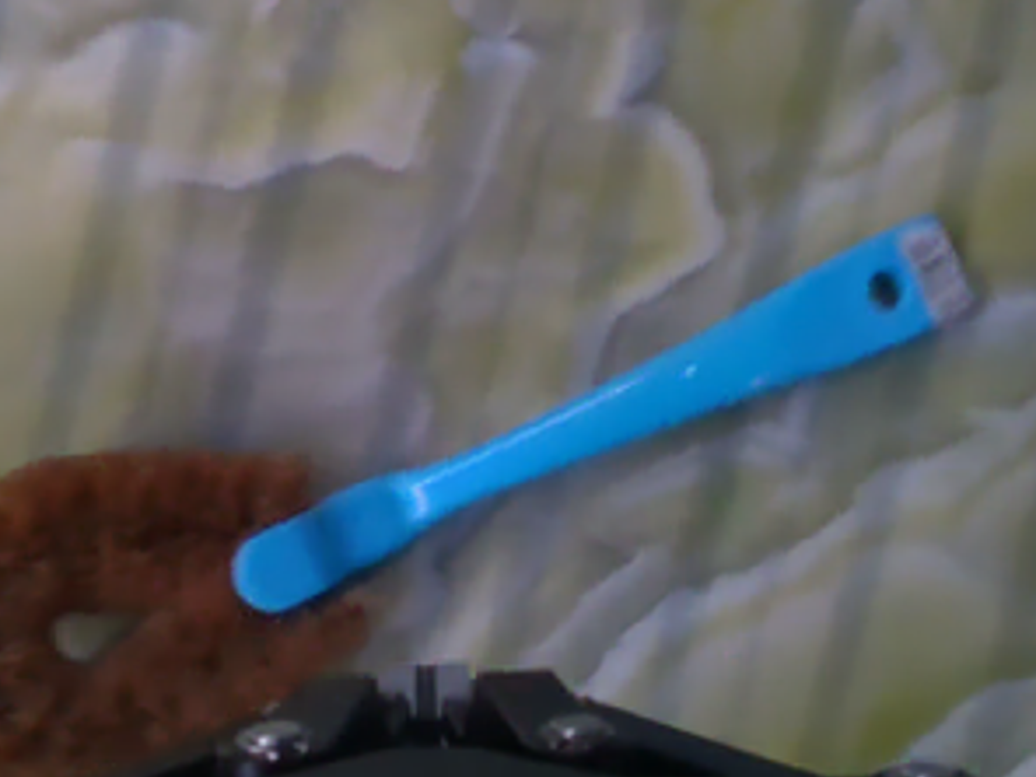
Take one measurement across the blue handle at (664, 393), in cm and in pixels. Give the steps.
Actual size ≈ 18.4 cm
Edges: (237, 591), (958, 258)
Size in the image = sqrt((958 - 237)^2 + (591 - 258)^2) = 794 px
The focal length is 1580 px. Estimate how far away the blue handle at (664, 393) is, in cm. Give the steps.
Depth = focal length * actual size / size in the image = 1580 * 18.4 / 794 = 36.6 cm
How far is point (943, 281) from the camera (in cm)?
37.4
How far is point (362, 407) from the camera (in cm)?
38.6
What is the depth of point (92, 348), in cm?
38.6
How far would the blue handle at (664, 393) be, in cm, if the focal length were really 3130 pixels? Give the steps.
Depth = focal length * actual size / size in the image = 3130 * 18.4 / 794 = 72.5 cm
